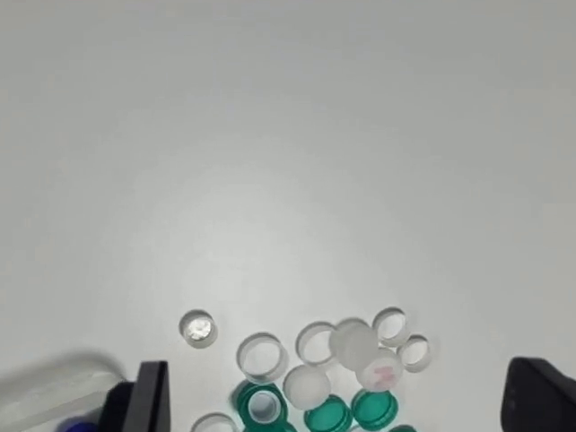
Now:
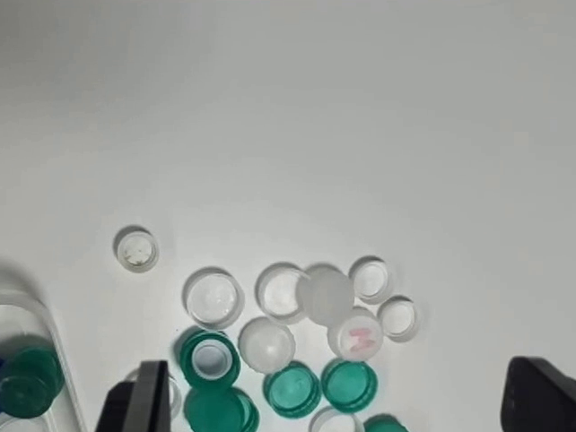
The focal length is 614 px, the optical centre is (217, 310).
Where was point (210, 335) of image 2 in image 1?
[261, 387]
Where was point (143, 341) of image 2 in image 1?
[205, 397]
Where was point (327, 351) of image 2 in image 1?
[356, 385]
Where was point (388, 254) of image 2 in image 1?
[405, 305]
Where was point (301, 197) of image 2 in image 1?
[332, 269]
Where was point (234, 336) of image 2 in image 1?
[280, 383]
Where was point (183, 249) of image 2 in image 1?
[235, 322]
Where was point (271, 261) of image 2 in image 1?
[308, 322]
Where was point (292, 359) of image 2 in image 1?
[327, 395]
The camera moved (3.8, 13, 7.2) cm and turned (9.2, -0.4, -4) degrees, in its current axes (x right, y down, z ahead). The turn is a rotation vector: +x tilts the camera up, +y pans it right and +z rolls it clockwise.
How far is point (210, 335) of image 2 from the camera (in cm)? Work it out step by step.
Same point in image 1: (261, 387)
Lens distortion: small
Corrected for the turn = (261, 387) rotated by (-9.2, 0.4, 4) degrees = (258, 493)
Disparity in y = 493 - 335 = 158 px
Pixels from centre = 493 - 310 = 183 px
Depth = (focal length * move down - pixels from centre * move ahead) / disparity = (614 * 13 - 183 * 7.2) / 158 = (7982 - 1317.6) / 158 = 6664.4 / 158 = 42.2 cm
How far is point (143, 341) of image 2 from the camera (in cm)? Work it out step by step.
Same point in image 1: (205, 397)
Lens distortion: small
Corrected for the turn = (205, 397) rotated by (-9.2, 0.4, 4) degrees = (199, 500)
Disparity in y = 500 - 341 = 159 px
Pixels from centre = 500 - 310 = 190 px
Depth = (focal length * move down - pixels from centre * move ahead) / disparity = (614 * 13 - 190 * 7.2) / 159 = (7982 - 1368) / 159 = 6614 / 159 = 41.6 cm
